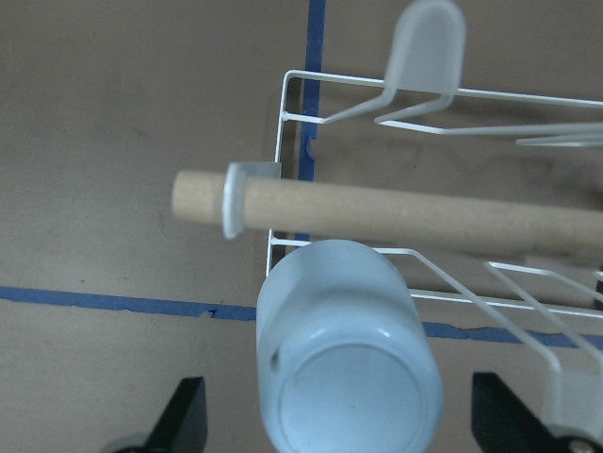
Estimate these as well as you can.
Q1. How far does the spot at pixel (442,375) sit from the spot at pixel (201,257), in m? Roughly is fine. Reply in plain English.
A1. The actual distance between the spot at pixel (201,257) and the spot at pixel (442,375) is close to 0.18 m.

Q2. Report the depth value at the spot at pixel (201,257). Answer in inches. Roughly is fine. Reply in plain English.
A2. The camera is separated from the spot at pixel (201,257) by 11 in.

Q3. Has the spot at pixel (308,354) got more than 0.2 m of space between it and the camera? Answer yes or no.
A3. No

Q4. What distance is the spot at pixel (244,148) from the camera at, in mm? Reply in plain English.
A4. The z-distance from the camera to the spot at pixel (244,148) is 277 mm.

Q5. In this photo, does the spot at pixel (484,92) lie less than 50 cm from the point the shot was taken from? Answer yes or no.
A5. Yes

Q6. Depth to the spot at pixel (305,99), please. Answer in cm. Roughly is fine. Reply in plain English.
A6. The spot at pixel (305,99) appears at a camera distance of 27 cm.

